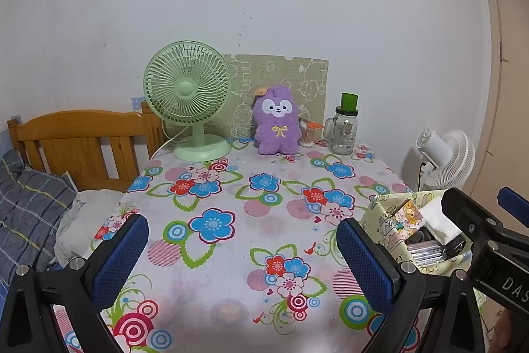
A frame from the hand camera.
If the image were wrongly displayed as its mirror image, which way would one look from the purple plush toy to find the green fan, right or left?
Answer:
right
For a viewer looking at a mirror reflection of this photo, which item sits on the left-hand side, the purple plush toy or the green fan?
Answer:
the purple plush toy
